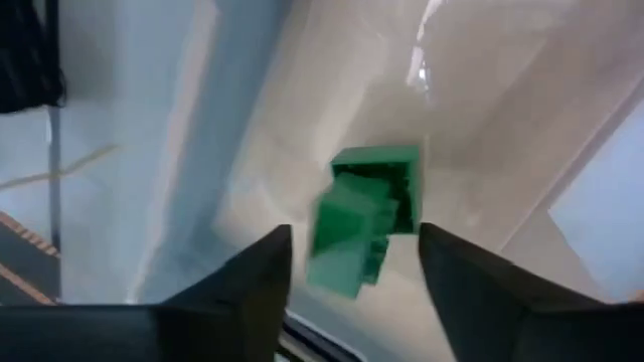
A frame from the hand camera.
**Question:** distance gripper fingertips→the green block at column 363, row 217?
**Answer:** It measures 1.3 cm.

